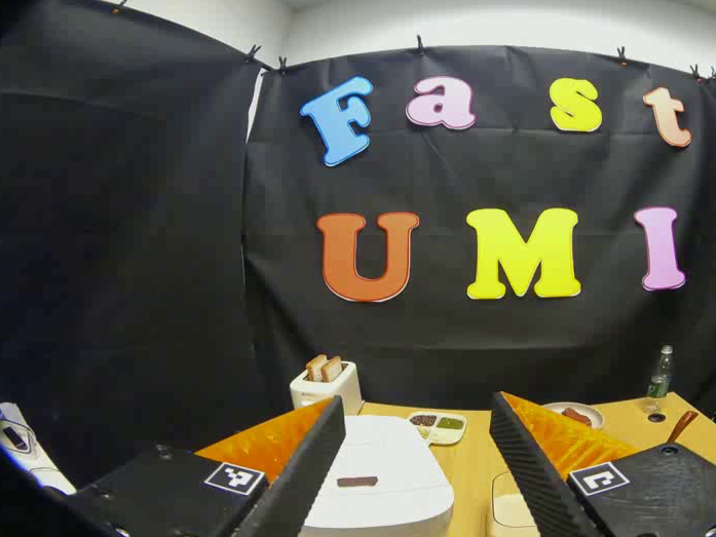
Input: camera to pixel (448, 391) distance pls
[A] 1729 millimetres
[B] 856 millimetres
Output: B
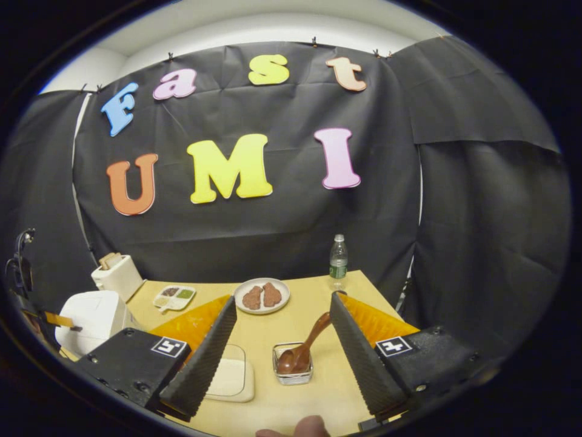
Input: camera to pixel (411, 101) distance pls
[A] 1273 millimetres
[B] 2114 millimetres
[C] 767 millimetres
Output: C
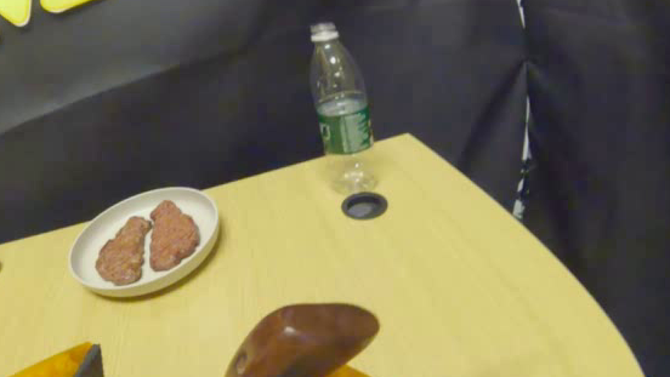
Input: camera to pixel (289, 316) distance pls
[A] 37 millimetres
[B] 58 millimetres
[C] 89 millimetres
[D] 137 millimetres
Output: C
